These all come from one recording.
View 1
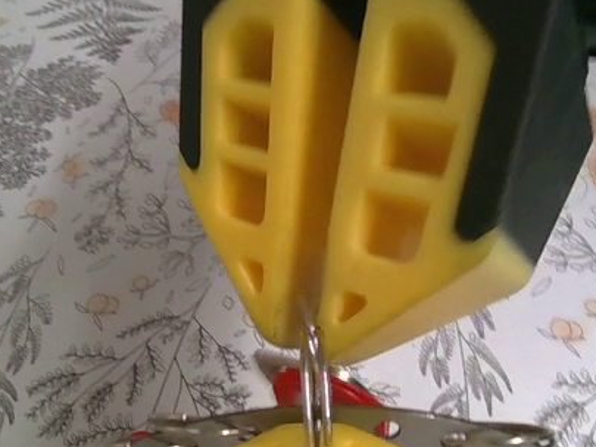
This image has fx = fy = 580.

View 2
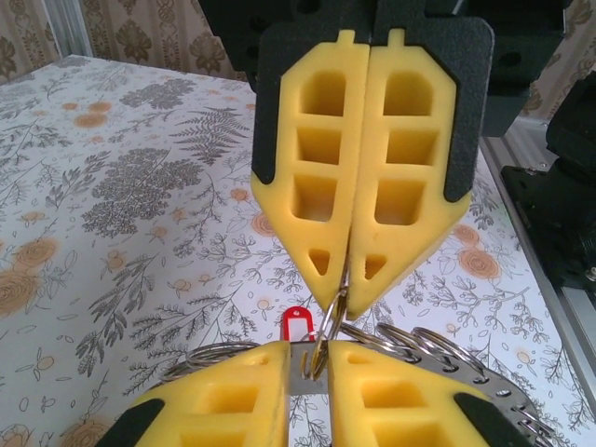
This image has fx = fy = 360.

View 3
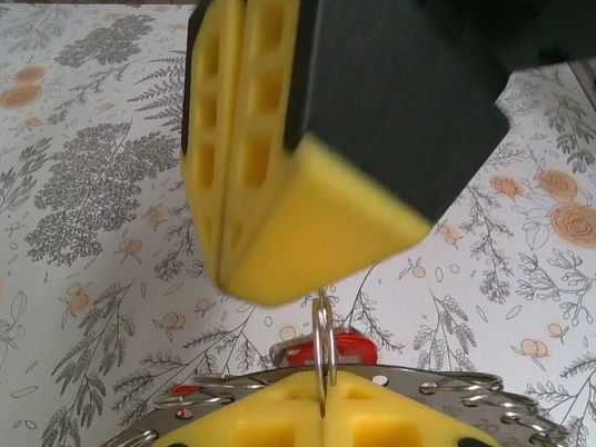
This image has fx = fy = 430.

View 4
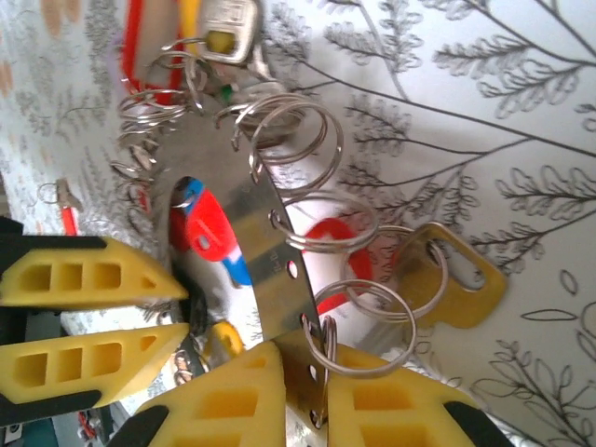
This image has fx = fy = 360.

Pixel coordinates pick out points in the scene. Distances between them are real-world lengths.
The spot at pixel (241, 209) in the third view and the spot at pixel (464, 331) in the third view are 19.9cm apart.
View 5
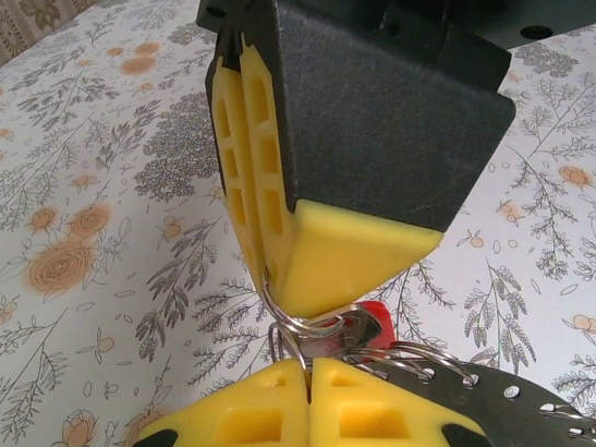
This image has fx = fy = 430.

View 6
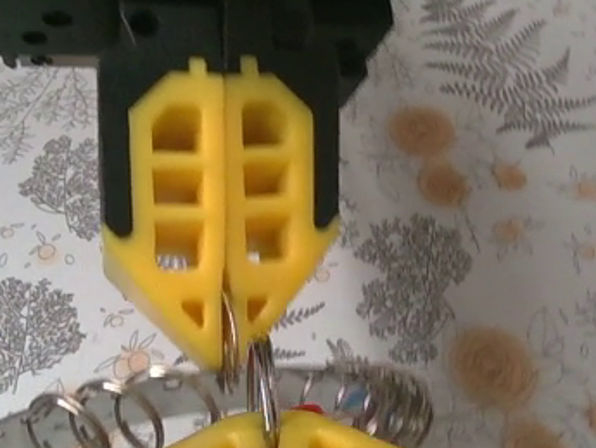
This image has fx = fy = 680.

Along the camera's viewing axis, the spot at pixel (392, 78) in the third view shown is 7.1cm out.
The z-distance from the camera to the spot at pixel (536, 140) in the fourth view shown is 6.8cm.
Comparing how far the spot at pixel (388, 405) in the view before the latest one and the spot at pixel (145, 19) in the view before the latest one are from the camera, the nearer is the spot at pixel (388, 405) in the view before the latest one.
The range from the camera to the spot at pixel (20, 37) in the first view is 38.1cm.
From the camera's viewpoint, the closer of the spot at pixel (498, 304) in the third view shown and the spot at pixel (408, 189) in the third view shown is the spot at pixel (408, 189) in the third view shown.
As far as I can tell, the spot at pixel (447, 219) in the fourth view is 8.3cm from the camera.
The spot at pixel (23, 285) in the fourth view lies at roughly 13.3cm from the camera.
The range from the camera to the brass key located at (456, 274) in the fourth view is 8.4cm.
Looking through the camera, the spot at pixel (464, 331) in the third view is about 23.7cm away.
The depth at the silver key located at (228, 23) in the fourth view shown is 11.3cm.
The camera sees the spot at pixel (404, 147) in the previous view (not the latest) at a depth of 8.4cm.
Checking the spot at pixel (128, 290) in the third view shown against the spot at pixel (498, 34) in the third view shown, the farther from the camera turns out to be the spot at pixel (128, 290) in the third view shown.
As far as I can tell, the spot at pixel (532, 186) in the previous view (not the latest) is 30.7cm from the camera.
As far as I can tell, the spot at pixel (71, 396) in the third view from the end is 12.6cm from the camera.
